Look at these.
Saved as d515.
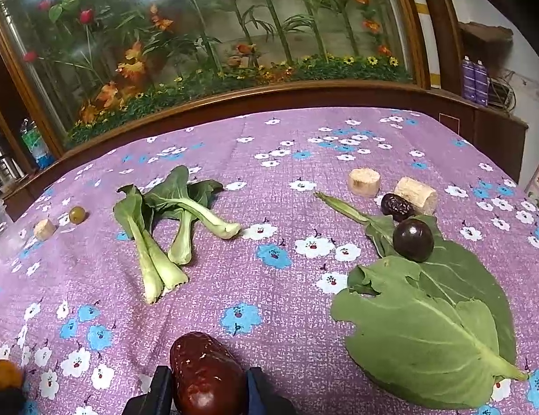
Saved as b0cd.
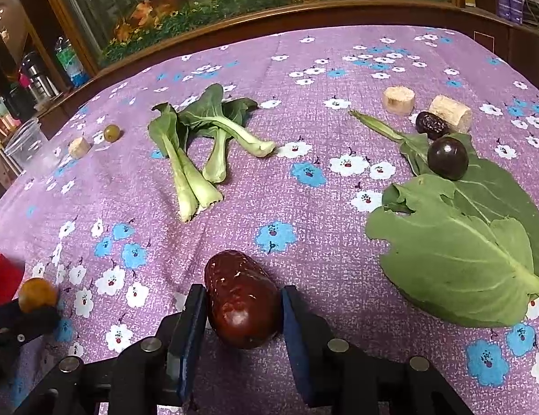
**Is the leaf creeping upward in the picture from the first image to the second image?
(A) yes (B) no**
(A) yes

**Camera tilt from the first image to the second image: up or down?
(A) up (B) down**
(B) down

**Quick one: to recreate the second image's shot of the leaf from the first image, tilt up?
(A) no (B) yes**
(A) no

